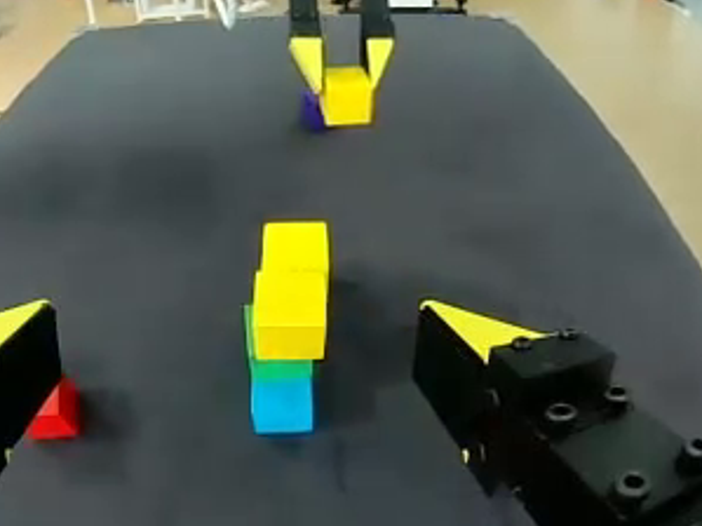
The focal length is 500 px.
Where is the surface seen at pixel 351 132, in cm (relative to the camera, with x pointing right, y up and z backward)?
(0.1, 12.0, -45.1)

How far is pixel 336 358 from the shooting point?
0.292 meters

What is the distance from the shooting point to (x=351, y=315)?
0.313 meters

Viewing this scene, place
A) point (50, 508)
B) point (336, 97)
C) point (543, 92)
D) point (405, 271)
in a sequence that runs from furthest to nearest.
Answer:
point (543, 92)
point (405, 271)
point (336, 97)
point (50, 508)

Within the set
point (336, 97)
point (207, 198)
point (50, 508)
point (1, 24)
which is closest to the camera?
point (50, 508)

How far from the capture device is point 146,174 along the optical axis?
0.396 metres

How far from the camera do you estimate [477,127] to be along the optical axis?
1.524 ft

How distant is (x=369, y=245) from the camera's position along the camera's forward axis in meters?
0.355

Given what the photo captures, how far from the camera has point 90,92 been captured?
491 mm

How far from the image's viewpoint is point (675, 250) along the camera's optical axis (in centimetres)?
35.1

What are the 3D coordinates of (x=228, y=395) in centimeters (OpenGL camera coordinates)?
(-6.5, -7.7, -26.9)

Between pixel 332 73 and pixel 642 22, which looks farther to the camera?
pixel 642 22

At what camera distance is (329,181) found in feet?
1.320

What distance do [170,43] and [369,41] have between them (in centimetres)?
39.3

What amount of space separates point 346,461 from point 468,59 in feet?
1.612

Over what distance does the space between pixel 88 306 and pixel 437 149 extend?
1.040ft

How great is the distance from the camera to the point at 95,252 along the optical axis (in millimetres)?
331

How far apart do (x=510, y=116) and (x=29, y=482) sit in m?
0.506

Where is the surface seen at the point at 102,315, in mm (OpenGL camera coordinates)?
(-158, -41, -295)

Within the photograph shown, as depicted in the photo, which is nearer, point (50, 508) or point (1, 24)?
point (50, 508)

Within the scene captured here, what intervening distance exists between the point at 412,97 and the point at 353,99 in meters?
0.199

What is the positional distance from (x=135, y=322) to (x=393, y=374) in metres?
0.161

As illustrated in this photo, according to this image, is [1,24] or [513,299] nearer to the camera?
[513,299]
